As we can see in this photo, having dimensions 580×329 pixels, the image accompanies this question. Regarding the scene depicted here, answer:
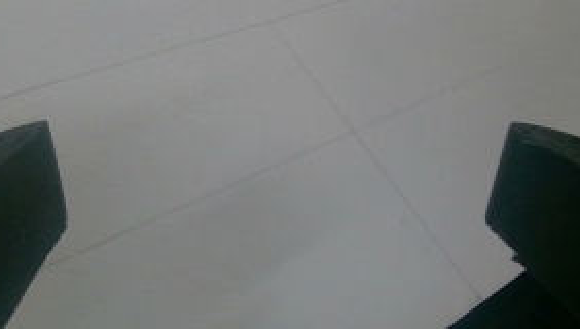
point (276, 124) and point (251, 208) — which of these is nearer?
point (251, 208)

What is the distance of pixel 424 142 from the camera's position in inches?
10.51

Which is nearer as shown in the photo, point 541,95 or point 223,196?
point 223,196

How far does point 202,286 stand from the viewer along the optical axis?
189 millimetres

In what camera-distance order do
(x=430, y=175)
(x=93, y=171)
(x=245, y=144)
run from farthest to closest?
1. (x=430, y=175)
2. (x=245, y=144)
3. (x=93, y=171)

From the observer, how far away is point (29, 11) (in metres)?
0.24

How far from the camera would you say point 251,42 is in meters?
0.28

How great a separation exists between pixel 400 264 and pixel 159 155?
0.13m

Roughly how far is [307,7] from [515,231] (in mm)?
245

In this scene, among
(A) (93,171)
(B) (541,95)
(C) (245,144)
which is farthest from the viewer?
(B) (541,95)

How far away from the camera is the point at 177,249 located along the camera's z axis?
0.20 meters

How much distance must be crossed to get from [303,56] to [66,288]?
18.6cm

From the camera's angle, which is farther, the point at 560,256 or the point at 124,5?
the point at 124,5

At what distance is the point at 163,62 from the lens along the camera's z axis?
0.814 feet

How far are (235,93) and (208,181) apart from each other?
0.06 m

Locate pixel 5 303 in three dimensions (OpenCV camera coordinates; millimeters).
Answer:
(-46, 22, 67)

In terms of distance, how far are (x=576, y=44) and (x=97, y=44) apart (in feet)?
1.12

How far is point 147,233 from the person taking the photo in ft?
0.64

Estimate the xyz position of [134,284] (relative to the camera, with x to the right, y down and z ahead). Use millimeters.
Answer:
(-66, 51, 182)

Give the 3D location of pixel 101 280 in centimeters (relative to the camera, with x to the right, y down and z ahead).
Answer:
(-7.9, 4.9, 17.9)

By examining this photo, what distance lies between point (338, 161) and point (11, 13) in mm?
201

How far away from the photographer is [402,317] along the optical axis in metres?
0.21

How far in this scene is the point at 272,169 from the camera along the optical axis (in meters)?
0.23
